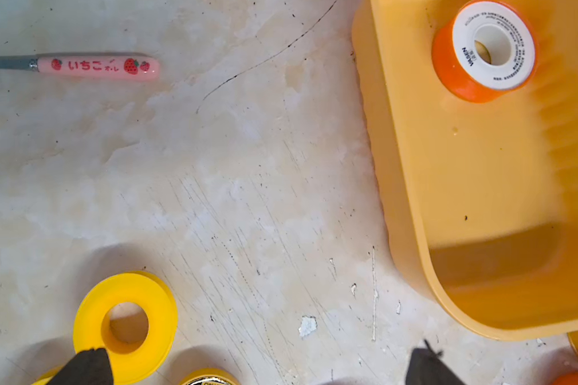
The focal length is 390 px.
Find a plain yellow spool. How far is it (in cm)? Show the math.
Position in the image: (136, 360)
Edges: (90, 291), (166, 356)
Size in the image = sqrt((166 - 90)^2 + (356 - 291)^2) = 100 px
Physical size: about 5.7 cm
Depth = focal length * physical size / size in the image = 390 * 5.7 / 100 = 22.2 cm
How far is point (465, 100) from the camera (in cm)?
29.5
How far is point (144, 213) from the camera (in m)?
0.257
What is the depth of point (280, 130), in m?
0.278
